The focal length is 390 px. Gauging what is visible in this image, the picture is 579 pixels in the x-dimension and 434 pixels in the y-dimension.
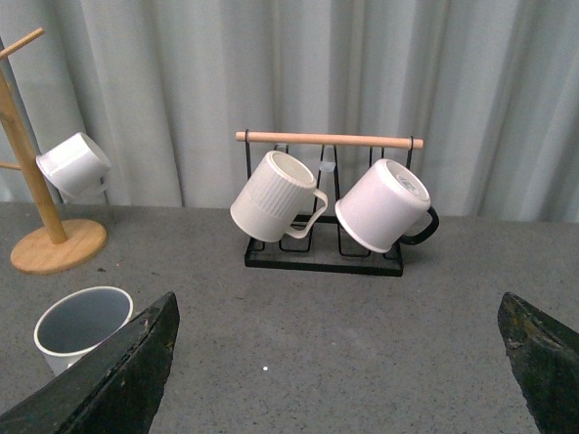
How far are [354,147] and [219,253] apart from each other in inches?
10.05

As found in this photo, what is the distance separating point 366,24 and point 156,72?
1.065ft

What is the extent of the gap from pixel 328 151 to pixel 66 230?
43.8 cm

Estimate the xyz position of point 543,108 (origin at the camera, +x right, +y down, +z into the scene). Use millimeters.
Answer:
(397, -171, 593)

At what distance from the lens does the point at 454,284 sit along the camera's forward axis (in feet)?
1.718

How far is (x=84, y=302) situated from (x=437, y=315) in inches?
15.54

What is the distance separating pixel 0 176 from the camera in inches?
28.06

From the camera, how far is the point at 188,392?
1.283 ft

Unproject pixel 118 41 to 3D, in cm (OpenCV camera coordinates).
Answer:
(-24.1, -24.9, 55.2)

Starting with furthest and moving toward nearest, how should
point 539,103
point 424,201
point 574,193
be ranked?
point 574,193, point 539,103, point 424,201

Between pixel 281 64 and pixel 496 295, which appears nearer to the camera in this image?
pixel 496 295

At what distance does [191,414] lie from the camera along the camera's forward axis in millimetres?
371

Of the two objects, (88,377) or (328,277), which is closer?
(88,377)

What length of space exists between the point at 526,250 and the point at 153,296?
1.824 ft

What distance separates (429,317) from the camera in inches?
18.68

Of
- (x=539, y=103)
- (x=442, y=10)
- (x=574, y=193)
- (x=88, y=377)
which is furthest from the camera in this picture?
(x=574, y=193)

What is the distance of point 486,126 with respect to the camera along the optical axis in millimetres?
601

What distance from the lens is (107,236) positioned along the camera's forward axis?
62.7cm

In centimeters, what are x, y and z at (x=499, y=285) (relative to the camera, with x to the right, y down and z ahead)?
(28.6, 9.4, 52.1)

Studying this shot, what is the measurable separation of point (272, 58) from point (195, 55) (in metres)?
0.115

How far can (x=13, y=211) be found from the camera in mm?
708

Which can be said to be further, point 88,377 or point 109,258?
point 109,258

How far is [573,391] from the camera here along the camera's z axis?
74 millimetres
